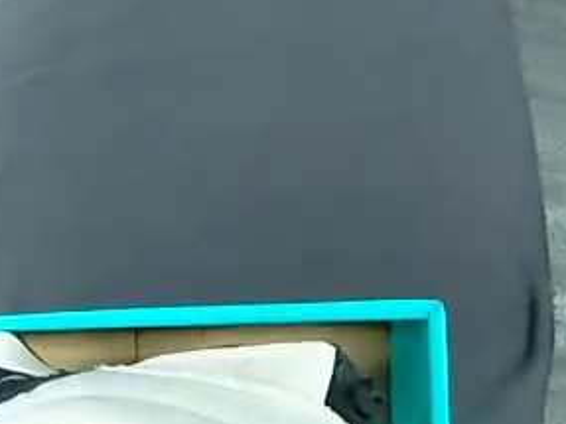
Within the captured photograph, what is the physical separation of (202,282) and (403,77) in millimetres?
249

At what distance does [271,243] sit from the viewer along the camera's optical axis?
13.09 inches

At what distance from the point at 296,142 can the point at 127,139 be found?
6.51 inches

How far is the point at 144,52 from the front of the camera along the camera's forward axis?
0.412 m

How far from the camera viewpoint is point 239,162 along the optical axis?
14.03 inches

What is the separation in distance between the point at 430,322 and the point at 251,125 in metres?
0.251

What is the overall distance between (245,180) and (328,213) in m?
0.076

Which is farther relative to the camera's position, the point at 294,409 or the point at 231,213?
the point at 231,213

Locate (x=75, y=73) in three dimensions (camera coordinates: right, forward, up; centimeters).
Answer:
(-24.4, 42.3, 17.1)

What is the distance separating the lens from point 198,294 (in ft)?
1.082

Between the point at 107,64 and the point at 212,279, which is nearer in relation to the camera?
the point at 212,279

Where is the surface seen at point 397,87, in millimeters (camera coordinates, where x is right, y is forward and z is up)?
(96, 359, 116)

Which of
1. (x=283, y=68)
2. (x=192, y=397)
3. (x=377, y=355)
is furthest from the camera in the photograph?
(x=283, y=68)

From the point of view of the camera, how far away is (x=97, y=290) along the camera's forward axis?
1.133ft

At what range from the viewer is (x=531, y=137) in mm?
331

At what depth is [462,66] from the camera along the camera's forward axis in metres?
0.359

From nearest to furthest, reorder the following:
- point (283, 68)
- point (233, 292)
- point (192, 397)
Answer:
point (192, 397) → point (233, 292) → point (283, 68)

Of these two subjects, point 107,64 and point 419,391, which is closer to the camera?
point 419,391

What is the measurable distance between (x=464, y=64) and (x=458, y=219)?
0.531 ft

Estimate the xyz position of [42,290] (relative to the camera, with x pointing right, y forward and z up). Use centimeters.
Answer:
(-24.0, 35.6, -5.7)

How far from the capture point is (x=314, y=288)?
0.317 m

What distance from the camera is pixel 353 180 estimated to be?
33.8 cm

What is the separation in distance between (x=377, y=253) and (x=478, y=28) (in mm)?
265
